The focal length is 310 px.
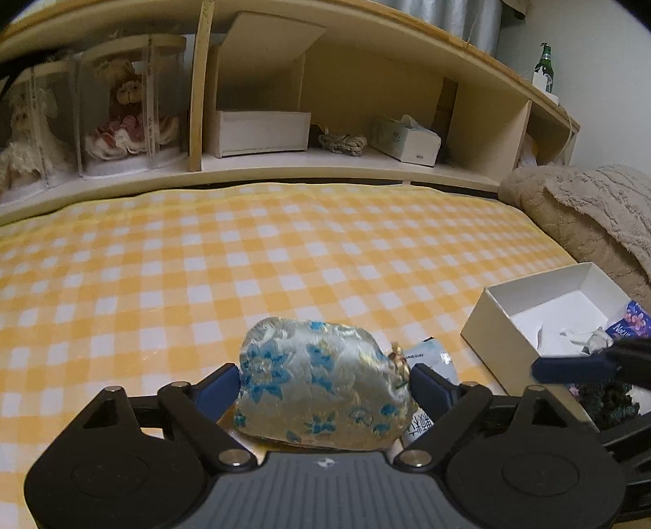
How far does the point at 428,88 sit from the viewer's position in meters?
0.700

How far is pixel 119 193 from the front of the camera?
339 millimetres

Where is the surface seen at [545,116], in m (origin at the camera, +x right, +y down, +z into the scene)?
(0.655, -0.469, 0.665)

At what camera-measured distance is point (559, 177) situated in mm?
495

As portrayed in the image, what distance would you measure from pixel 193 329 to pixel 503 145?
780mm

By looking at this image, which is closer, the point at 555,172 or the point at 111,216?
the point at 111,216

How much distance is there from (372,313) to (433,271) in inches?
4.27

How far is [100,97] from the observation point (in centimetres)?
34.8

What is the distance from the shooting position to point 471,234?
1.350ft

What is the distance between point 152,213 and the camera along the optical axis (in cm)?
31.0

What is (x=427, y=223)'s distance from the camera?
40.9cm

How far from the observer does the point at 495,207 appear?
1.786 feet

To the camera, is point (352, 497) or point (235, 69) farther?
point (235, 69)

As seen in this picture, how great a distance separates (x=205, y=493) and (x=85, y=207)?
1.325 feet

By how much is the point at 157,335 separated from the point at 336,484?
0.582 feet

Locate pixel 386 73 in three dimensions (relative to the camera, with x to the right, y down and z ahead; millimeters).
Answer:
(148, -474, 636)

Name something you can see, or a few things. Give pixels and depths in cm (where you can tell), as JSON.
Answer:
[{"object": "wooden headboard shelf", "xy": [326, 161], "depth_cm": 49.7}, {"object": "rope coil", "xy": [342, 142]}, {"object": "beige fleece blanket", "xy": [593, 210]}, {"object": "yellow checked bedspread", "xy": [243, 251], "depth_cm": 27.9}, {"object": "green bottle", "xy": [545, 69]}, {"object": "purple packet", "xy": [630, 321]}]

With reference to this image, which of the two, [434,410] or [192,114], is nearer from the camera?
[434,410]
